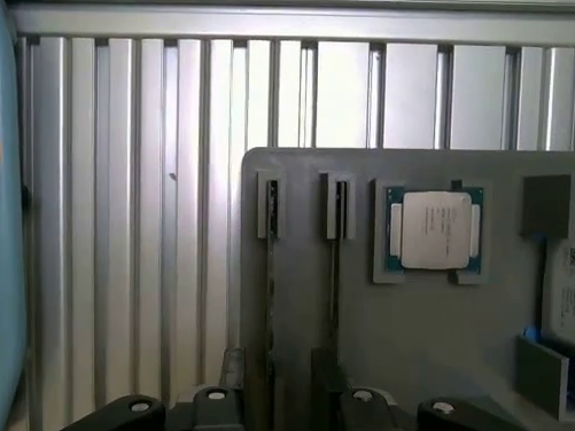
- gripper opening for the square silver processor chip: 4.2 cm.
- the square silver processor chip distance to camera: 24.3 cm.
